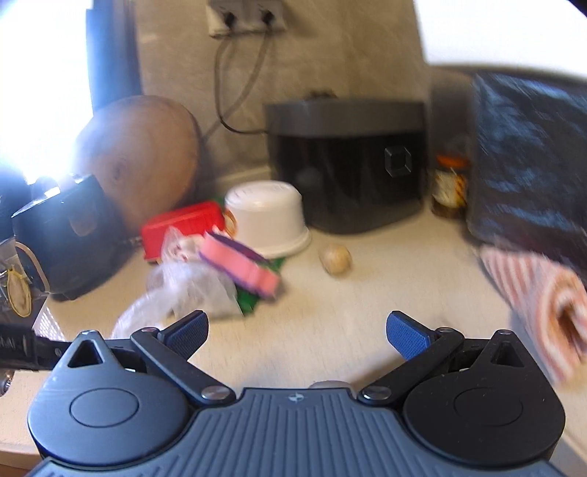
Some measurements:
Measured from the camera, pixel (346, 382) is 21.9 cm away.
From the lens, pixel (127, 222) is about 51.8 cm away.
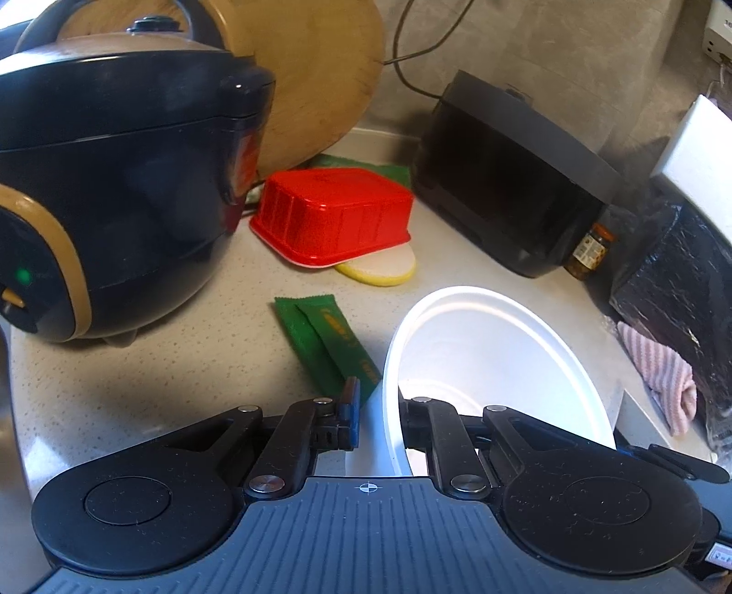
Measured from the camera, pixel (660, 309) is 43.1 cm away.
From the lens, pixel (573, 237) is about 44.0 cm away.
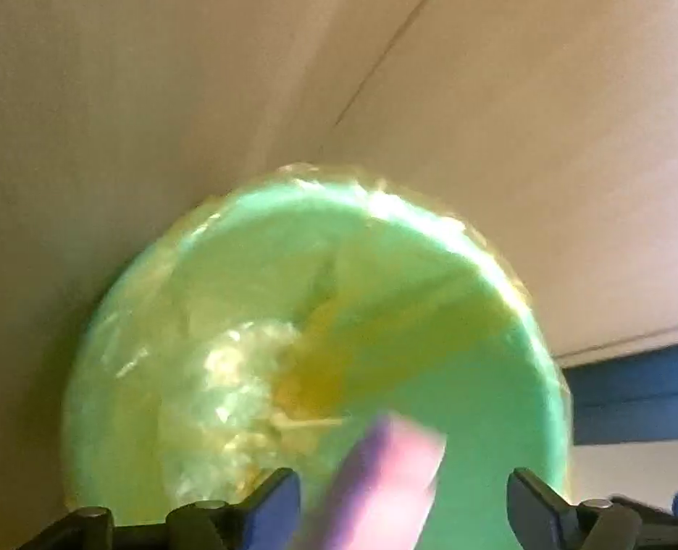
Measured from the camera, pixel (135, 24) is 13.2 cm away.
From the lens, pixel (364, 111) is about 40.8 cm away.
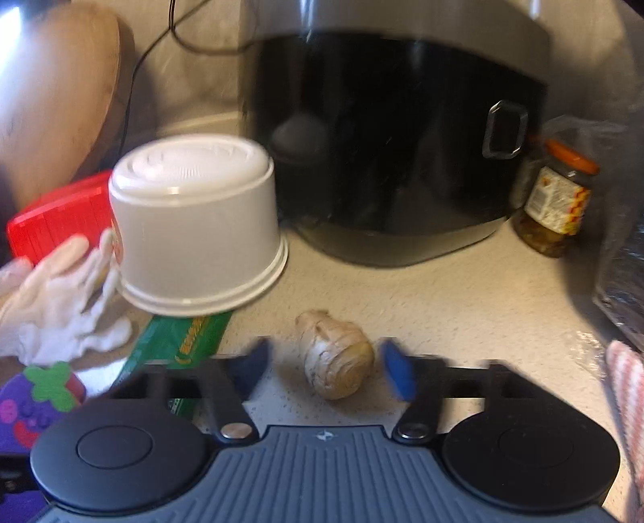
Measured from the camera, pixel (180, 72) is 35.4 cm away.
From the lens, pixel (478, 321) is about 19.8 cm away.
